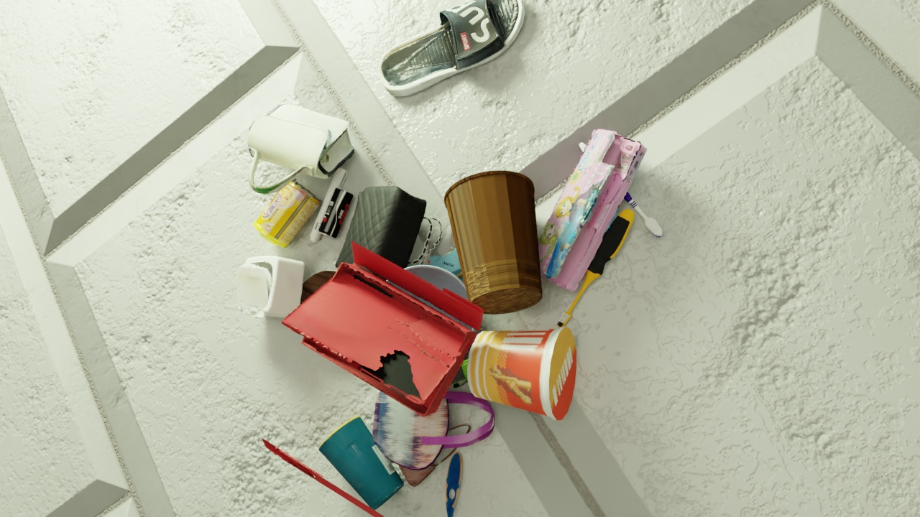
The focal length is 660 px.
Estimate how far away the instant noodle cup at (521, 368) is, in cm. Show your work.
Endpoints: (467, 373), (576, 373)
Actual size: about 15.1 cm
Apparent size = 576 - 467 = 109 px
Distance = focal length * actual size / apparent size = 660 * 15.1 / 109 = 91.4 cm
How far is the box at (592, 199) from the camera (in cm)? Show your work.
Endpoints: (623, 136), (549, 281)
Actual size: about 23.0 cm
Apparent size = sqrt((623 - 549)^2 + (281 - 136)^2) = 163 px
Distance = focal length * actual size / apparent size = 660 * 23.0 / 163 = 93.1 cm
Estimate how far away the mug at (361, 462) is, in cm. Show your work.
Endpoints: (336, 429), (391, 496)
Actual size: about 12.8 cm
Apparent size = sqrt((391 - 336)^2 + (496 - 429)^2) = 87 px
Distance = focal length * actual size / apparent size = 660 * 12.8 / 87 = 97.1 cm
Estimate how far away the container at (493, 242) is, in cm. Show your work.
Endpoints: (487, 171), (498, 314)
Actual size: about 20.1 cm
Apparent size = sqrt((498 - 487)^2 + (314 - 171)^2) = 143 px
Distance = focal length * actual size / apparent size = 660 * 20.1 / 143 = 92.8 cm
